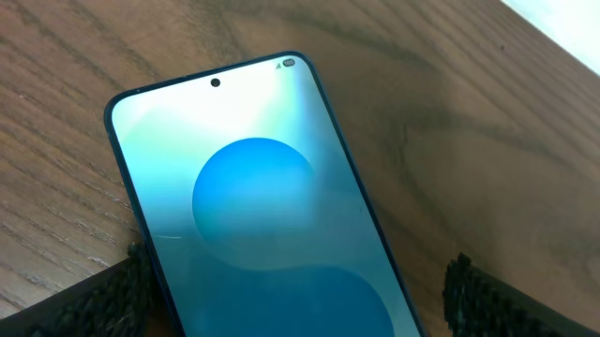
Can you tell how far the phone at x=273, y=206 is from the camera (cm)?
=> Somewhere near 10.8 centimetres.
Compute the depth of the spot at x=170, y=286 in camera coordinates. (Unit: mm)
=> Approximately 97 millimetres.
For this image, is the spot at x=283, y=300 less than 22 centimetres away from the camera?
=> Yes
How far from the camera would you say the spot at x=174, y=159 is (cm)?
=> Estimated at 10.4 centimetres.
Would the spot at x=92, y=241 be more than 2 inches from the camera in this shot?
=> Yes
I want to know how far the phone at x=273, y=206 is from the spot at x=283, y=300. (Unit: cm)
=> approx 3.2 centimetres
